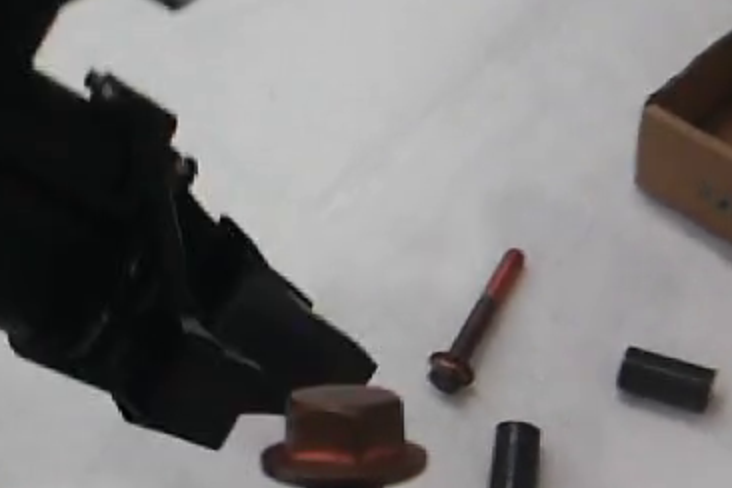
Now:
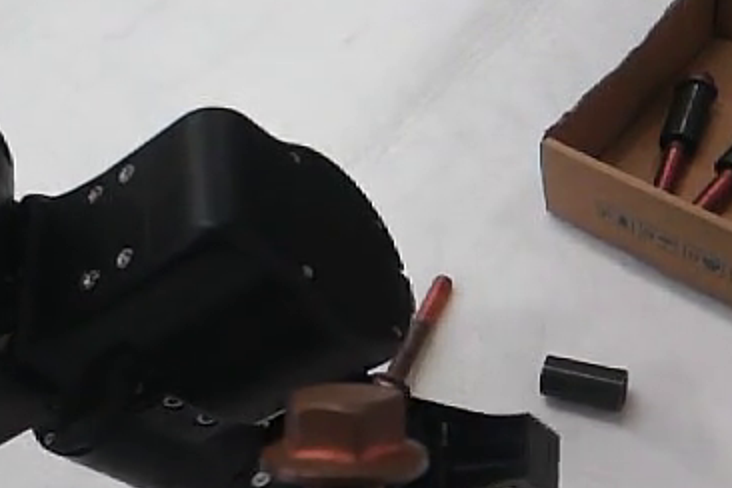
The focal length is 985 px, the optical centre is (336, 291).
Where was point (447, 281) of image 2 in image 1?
[519, 255]
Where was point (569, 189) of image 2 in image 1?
[666, 162]
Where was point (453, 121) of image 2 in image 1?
[534, 77]
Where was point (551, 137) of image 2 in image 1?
[654, 103]
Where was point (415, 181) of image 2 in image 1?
[488, 140]
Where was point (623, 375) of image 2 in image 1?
[710, 374]
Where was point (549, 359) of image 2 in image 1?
[630, 350]
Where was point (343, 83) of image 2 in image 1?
[415, 26]
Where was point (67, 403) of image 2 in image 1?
moved
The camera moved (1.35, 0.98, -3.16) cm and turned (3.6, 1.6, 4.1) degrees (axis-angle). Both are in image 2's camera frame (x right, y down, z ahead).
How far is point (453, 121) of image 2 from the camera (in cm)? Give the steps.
Match in image 1: (534, 77)
Lens distortion: small
Without the rotation = (534, 77) rotated by (-3.6, -1.6, -4.1) degrees = (490, 130)
Parallax in x = 490 - 453 = 37 px
Pixels from centre = 490 - 336 = 154 px
Depth = (focal length × move right - pixels from centre × move ahead) / parallax = (985 × 1.35 - 154 × (-3.16)) / 37 = (1329.75 - (-486.64)) / 37 = 1816.39 / 37 = 49.1 cm
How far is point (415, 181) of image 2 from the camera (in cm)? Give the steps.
Match in image 1: (488, 140)
Lens distortion: small
Without the rotation = (488, 140) rotated by (-3.6, -1.6, -4.1) degrees = (450, 194)
Parallax in x = 450 - 415 = 35 px
Pixels from centre = 450 - 336 = 114 px
Depth = (focal length × move right - pixels from centre × move ahead) / parallax = (985 × 1.35 - 114 × (-3.16)) / 35 = (1329.75 - (-360.24)) / 35 = 1689.99 / 35 = 48.3 cm
